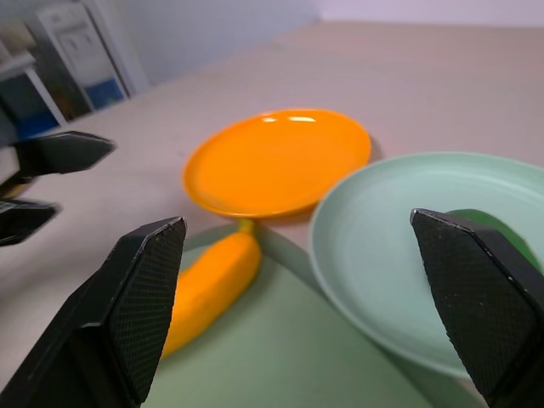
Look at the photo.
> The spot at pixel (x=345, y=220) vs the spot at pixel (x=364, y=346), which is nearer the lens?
the spot at pixel (x=364, y=346)
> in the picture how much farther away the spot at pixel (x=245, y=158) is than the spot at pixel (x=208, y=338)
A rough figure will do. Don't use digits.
one hundred seventy-one millimetres
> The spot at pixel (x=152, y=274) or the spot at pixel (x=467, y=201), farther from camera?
the spot at pixel (x=467, y=201)
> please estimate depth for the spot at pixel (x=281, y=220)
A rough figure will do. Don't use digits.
two hundred ninety millimetres
